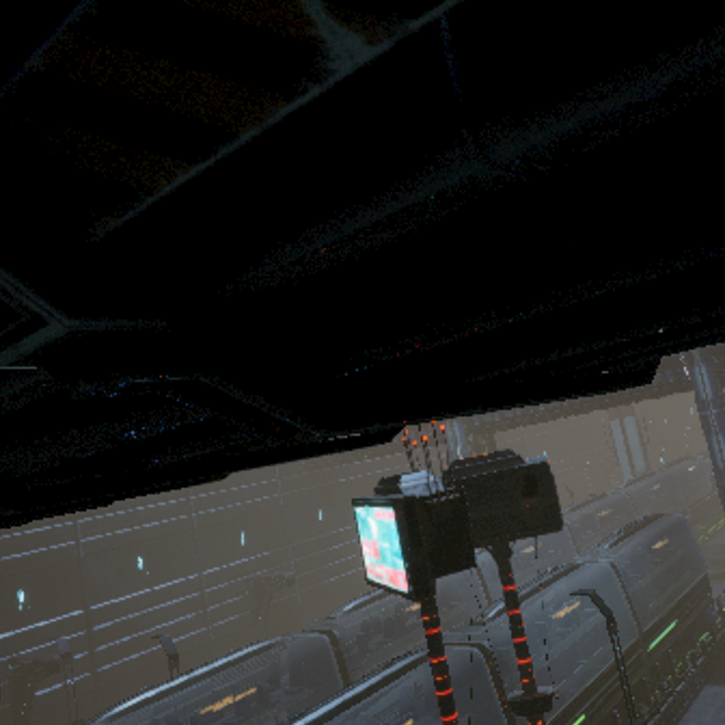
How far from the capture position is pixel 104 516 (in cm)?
3691

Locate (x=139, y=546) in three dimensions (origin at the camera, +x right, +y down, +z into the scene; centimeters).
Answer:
(-1097, 938, 3795)

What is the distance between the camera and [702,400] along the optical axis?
27676 millimetres

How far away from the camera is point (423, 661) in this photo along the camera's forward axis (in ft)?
56.8

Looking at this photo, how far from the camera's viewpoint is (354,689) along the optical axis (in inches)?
622

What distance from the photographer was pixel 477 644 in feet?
60.2

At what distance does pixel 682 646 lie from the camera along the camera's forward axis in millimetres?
24081

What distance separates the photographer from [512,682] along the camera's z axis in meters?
18.9

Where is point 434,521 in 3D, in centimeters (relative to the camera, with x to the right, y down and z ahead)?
(118, 243, 1062)

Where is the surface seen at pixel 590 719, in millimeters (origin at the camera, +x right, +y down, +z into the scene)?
(6840, 10584, 19959)

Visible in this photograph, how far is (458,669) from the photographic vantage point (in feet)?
59.9

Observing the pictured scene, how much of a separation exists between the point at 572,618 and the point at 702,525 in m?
36.0

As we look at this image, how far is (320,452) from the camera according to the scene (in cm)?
304

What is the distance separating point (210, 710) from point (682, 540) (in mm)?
21118
